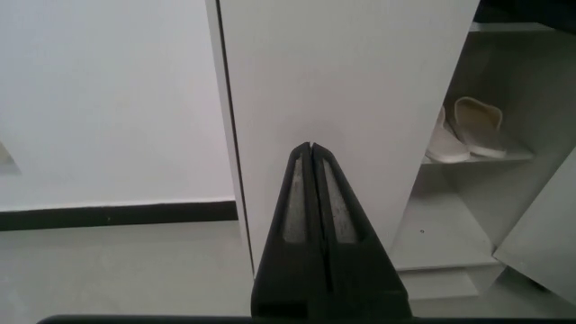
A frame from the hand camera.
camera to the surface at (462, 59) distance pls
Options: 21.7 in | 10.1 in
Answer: 21.7 in
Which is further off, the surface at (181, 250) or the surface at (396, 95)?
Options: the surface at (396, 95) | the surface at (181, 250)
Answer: the surface at (181, 250)
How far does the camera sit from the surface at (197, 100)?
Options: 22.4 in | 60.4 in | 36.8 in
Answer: 22.4 in
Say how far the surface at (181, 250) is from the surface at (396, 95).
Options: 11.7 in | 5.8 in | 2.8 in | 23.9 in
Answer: 23.9 in
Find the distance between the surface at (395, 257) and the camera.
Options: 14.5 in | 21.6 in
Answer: 21.6 in
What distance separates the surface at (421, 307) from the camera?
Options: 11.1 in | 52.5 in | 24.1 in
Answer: 24.1 in
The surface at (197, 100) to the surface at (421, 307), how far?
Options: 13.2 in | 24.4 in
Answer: 24.4 in
